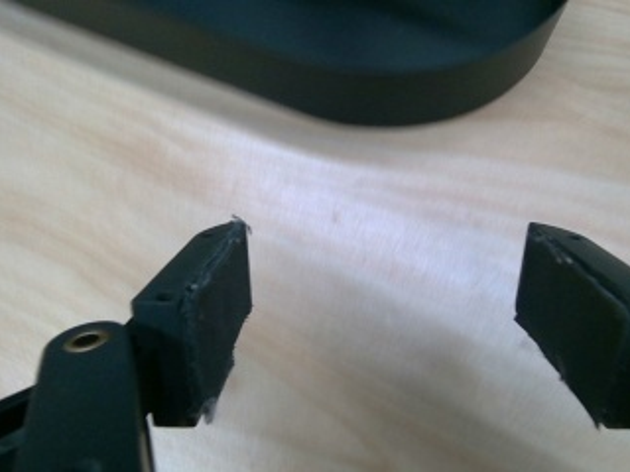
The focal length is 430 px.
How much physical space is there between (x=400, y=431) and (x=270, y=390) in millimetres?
39

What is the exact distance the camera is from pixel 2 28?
0.652 ft

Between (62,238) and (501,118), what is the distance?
0.534ft

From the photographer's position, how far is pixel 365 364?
4.93 inches

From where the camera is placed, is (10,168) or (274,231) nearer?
(274,231)

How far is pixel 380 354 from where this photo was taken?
126mm

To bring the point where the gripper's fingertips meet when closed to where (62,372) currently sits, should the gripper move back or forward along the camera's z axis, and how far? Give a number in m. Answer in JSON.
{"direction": "back", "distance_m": 0.050}

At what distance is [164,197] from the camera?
6.12 inches

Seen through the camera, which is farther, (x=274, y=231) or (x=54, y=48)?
(x=54, y=48)

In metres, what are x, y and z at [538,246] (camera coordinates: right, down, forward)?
(0.048, 0.002, 0.087)

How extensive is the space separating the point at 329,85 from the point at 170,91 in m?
0.07

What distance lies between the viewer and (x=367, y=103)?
0.479ft

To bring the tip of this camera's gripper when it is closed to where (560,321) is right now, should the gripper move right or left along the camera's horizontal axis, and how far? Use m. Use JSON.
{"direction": "right", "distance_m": 0.030}

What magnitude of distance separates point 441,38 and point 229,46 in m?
0.09

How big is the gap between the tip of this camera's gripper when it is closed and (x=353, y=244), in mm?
30

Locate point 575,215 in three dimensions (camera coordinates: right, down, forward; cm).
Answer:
(8.8, -0.7, 13.8)

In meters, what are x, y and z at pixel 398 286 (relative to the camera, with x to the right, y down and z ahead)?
(0.027, 0.016, 0.134)

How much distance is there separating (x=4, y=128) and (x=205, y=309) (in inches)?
5.97

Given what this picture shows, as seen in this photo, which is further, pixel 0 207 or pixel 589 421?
pixel 0 207

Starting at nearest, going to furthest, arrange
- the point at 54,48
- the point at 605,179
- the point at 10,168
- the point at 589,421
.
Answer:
the point at 589,421
the point at 605,179
the point at 10,168
the point at 54,48

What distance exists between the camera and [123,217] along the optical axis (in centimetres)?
15.4

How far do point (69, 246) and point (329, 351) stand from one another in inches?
3.74

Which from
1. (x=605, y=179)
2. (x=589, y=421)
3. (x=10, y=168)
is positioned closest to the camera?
(x=589, y=421)

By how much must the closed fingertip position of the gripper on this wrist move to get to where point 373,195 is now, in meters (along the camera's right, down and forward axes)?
(0.002, -0.020, 0.037)

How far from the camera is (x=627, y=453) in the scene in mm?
109

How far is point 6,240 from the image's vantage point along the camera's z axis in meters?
0.15

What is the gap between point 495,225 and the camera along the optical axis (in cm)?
13.9
